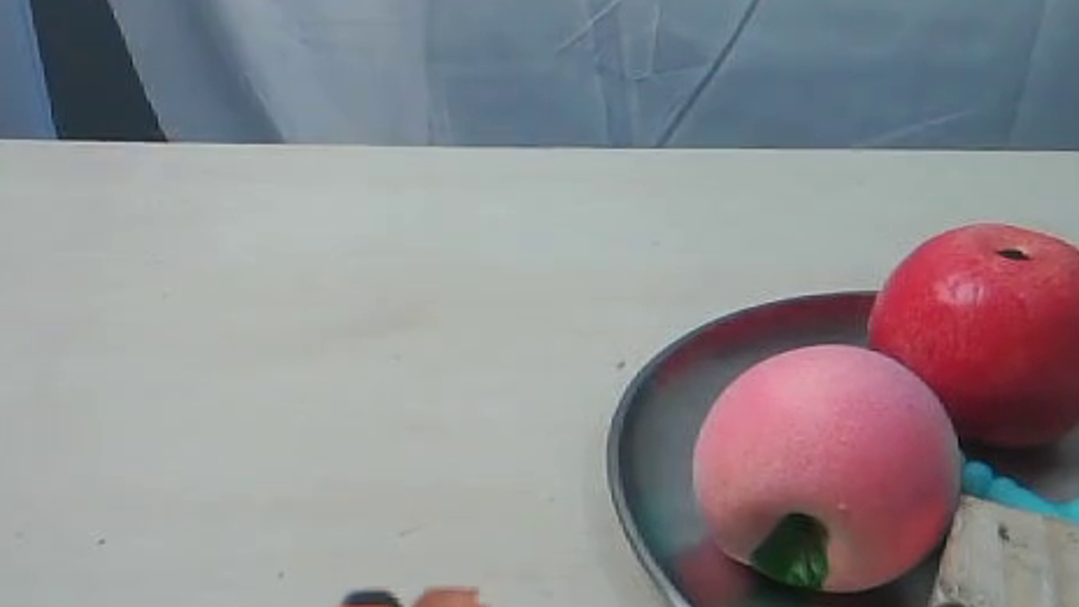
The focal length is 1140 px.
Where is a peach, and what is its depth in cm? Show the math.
Pixel: (826, 454)
Edges: (798, 584), (858, 347)
Size in the image = sqrt((858 - 798)^2 + (584 - 347)^2) = 244 px
Physical size ≈ 7.6 cm
Depth = focal length * physical size / size in the image = 1140 * 7.6 / 244 = 35.5 cm
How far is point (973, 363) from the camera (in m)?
0.401
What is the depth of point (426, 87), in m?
0.817
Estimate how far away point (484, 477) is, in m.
0.421
